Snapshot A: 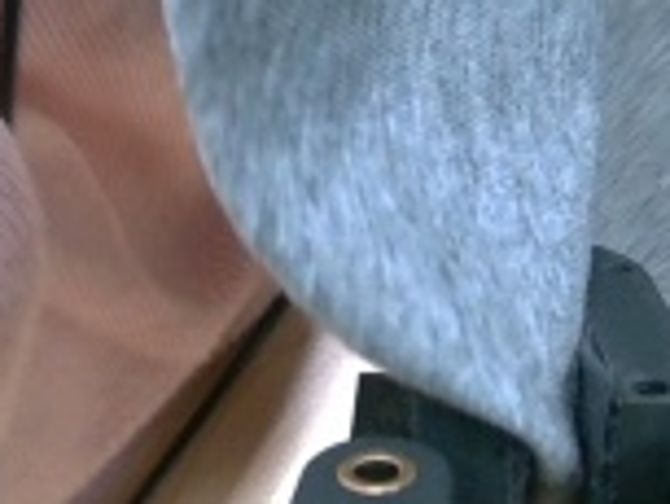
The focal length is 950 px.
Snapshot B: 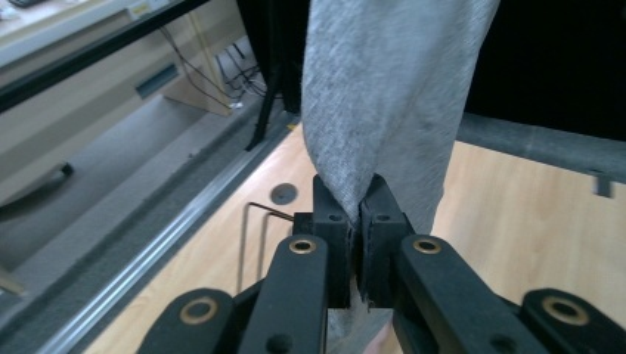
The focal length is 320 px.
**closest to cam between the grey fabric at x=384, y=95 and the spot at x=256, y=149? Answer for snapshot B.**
grey fabric at x=384, y=95

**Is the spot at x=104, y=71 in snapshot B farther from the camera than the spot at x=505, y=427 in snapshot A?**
yes

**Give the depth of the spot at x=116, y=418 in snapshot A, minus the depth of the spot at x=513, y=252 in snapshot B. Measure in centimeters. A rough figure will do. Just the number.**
-20

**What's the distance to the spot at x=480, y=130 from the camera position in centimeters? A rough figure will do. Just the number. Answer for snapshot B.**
127

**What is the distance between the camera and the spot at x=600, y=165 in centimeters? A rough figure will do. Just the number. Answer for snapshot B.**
107

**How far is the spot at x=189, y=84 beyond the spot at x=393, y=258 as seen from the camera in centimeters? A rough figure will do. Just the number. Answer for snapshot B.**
165

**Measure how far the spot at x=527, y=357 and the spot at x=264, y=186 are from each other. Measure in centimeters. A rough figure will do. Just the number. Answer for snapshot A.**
3

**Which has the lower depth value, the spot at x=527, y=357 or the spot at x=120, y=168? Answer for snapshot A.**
spot at x=527, y=357

